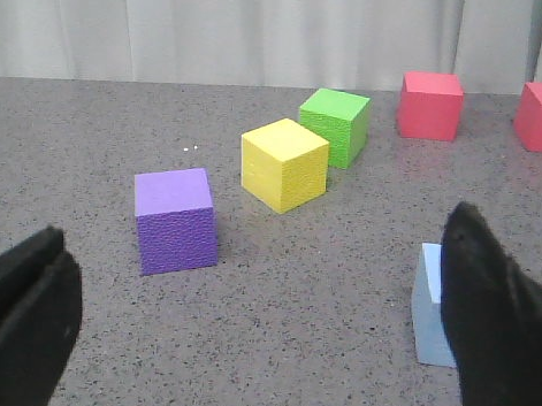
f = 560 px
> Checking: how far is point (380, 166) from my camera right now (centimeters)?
Roughly 61.2 cm
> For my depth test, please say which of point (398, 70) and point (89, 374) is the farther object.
Point (398, 70)
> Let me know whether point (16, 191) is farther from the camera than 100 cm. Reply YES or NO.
NO
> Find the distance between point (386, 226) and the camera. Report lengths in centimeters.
Roughly 52.7 cm
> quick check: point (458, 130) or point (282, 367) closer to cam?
Point (282, 367)
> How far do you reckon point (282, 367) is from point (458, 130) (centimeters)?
Roughly 40.9 cm
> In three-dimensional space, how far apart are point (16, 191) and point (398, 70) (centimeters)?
Roughly 49.9 cm
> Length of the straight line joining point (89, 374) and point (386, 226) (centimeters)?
Roughly 28.0 cm
